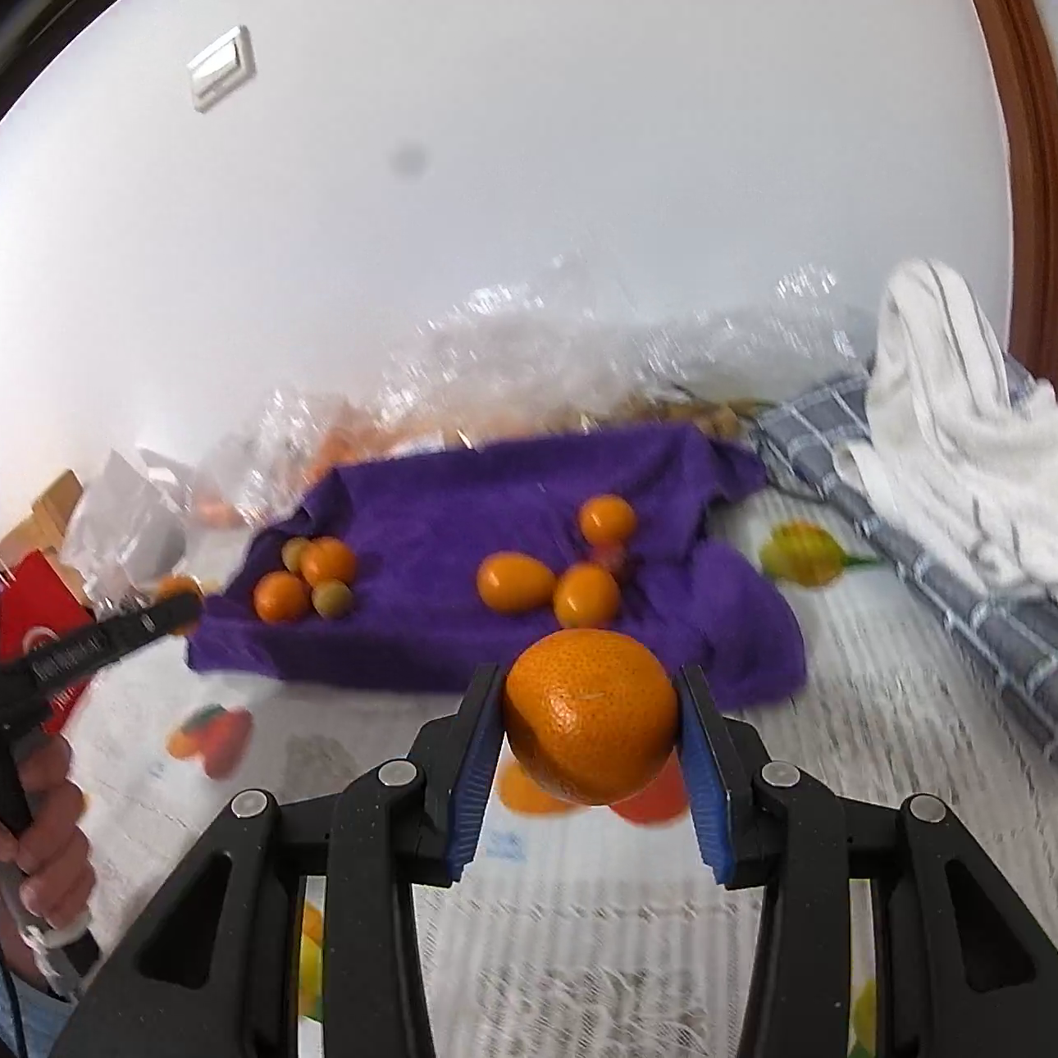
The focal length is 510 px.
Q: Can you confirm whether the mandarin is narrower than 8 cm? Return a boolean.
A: True
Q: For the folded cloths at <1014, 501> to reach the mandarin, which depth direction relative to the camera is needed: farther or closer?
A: Closer.
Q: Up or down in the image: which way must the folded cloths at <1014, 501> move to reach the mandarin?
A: Down.
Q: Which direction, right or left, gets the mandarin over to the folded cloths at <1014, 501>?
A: Right.
